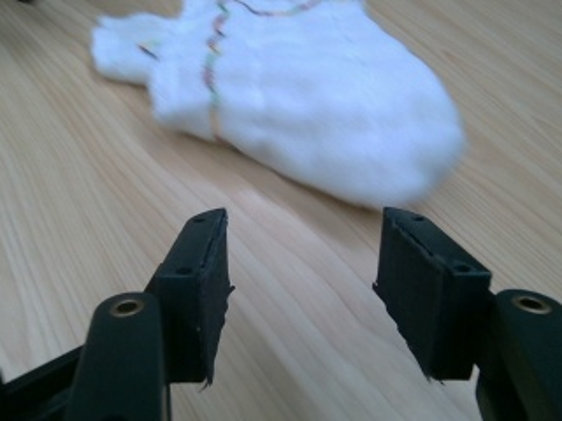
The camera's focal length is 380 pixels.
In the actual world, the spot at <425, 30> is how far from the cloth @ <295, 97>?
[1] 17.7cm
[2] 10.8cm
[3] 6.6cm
[1] 17.7cm

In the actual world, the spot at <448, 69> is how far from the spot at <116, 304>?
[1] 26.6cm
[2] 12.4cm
[1] 26.6cm

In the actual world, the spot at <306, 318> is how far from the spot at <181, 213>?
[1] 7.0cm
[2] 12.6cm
[1] 7.0cm

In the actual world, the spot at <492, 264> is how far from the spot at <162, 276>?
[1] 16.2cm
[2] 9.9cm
[1] 16.2cm

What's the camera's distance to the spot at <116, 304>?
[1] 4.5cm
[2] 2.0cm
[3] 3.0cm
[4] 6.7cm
[4] 6.7cm

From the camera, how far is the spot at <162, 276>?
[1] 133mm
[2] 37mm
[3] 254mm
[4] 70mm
[4] 70mm

